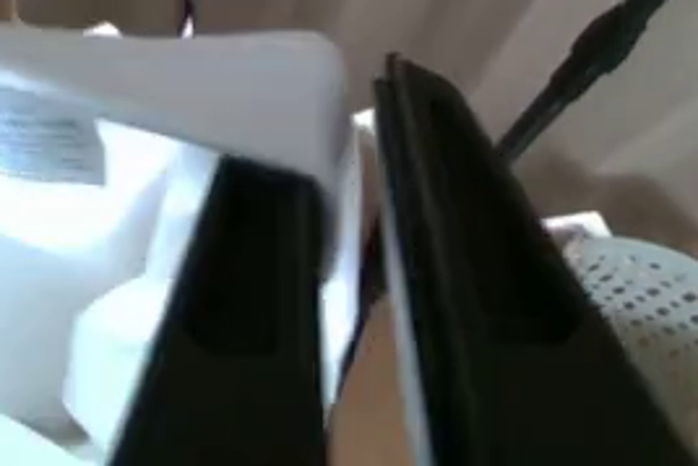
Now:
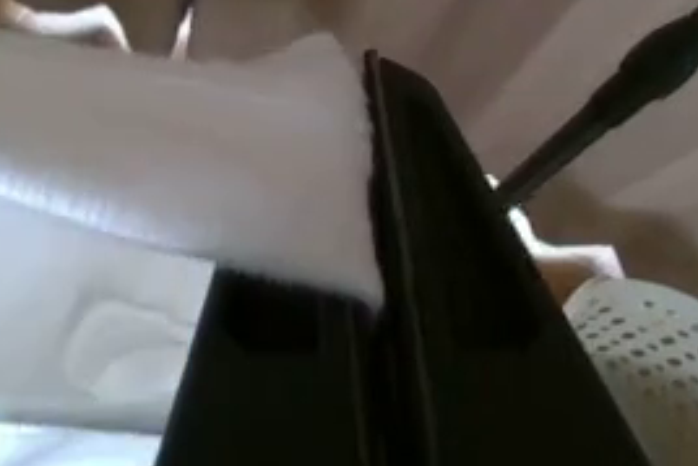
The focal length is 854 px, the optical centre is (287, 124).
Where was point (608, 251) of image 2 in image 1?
[594, 215]
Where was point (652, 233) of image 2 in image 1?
[632, 194]
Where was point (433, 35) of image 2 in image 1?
[417, 34]
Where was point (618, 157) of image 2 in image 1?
[596, 127]
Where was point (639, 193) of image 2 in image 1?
[621, 160]
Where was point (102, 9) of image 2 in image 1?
[106, 25]
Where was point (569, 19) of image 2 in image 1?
[537, 6]
